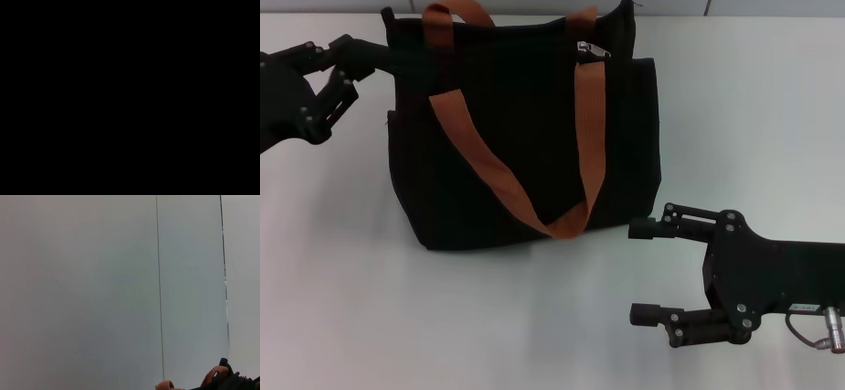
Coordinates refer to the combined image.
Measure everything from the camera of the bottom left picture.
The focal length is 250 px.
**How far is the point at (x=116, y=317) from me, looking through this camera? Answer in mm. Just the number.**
563

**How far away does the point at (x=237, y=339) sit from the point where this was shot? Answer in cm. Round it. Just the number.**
91

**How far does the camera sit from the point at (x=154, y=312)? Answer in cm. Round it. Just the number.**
65

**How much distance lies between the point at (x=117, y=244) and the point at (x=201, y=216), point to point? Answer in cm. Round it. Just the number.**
37

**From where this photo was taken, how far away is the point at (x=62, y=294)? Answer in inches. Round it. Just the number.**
19

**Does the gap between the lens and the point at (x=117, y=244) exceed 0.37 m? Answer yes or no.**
Yes.

